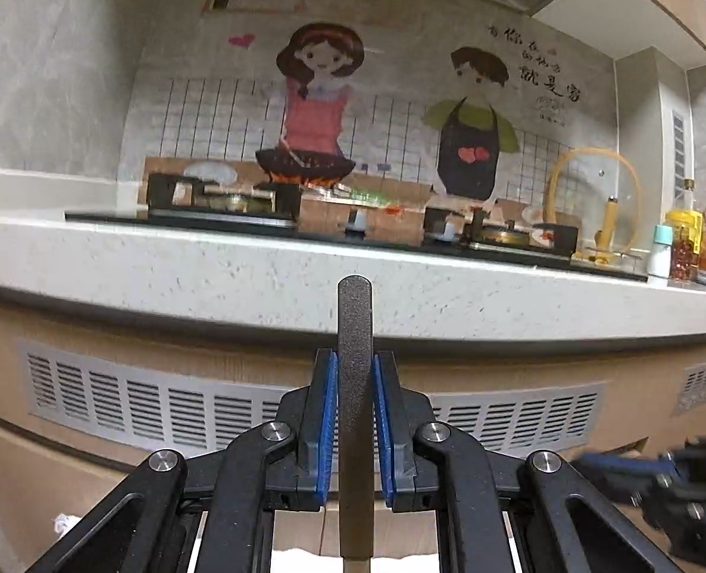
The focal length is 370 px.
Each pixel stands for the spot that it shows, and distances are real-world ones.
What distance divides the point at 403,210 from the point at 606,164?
0.660m

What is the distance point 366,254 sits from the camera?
8.88 inches

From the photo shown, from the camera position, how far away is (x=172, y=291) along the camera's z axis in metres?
0.211

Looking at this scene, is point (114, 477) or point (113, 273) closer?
point (113, 273)

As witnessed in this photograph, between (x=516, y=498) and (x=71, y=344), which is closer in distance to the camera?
(x=516, y=498)

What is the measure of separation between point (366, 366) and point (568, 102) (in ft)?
3.496

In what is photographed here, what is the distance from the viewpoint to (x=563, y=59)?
30.68 inches

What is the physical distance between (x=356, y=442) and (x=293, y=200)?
37.4cm

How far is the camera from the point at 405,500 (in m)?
0.068

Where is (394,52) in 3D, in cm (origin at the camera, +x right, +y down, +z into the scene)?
(9.9, -55.0, 73.3)

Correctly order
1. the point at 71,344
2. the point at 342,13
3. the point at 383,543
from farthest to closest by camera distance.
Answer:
the point at 342,13 → the point at 383,543 → the point at 71,344

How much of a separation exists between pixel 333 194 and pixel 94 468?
687mm

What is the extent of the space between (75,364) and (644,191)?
4.010 feet

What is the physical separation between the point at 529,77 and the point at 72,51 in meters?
1.056

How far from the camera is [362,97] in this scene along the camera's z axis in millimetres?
750

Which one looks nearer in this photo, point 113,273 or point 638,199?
point 113,273

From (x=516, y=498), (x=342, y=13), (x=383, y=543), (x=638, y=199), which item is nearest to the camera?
(x=516, y=498)

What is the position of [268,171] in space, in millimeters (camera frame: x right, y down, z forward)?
(-185, -251, 759)

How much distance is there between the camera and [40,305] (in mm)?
219

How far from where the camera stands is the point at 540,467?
6.5cm

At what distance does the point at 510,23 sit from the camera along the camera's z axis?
2.433 ft

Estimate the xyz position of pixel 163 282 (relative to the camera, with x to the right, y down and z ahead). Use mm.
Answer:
(-119, -1, 209)

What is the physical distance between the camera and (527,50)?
2.508 ft
